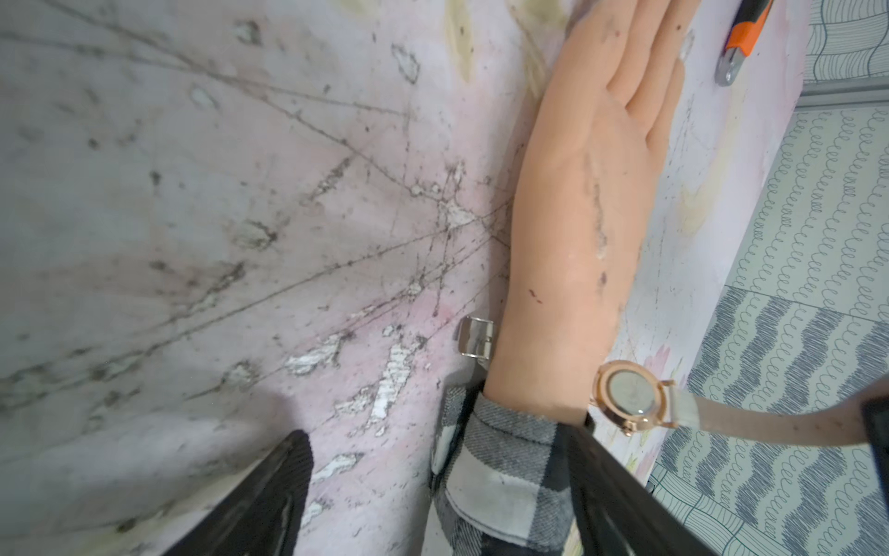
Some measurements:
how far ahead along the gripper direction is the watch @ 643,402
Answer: The watch @ 643,402: 45 millimetres.
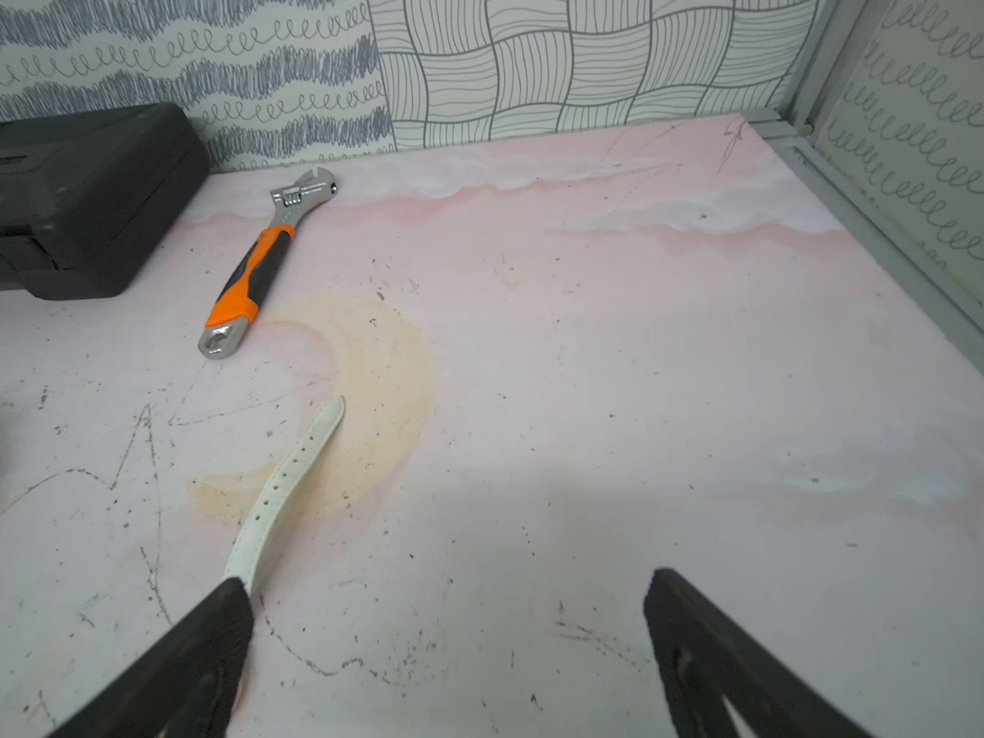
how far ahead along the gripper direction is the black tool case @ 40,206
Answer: The black tool case @ 40,206: 230 millimetres.
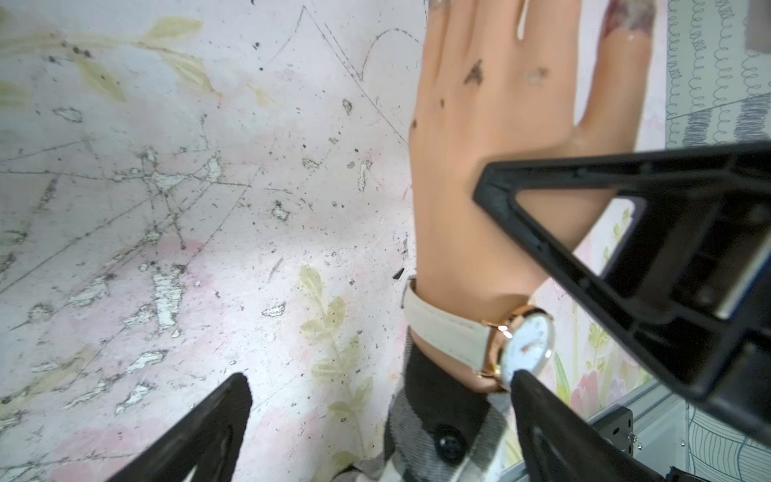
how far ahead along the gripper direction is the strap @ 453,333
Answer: The strap @ 453,333: 24 millimetres.
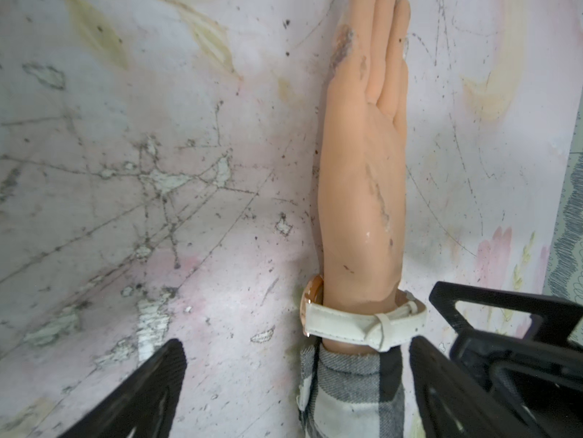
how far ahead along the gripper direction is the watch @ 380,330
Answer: The watch @ 380,330: 20 millimetres.
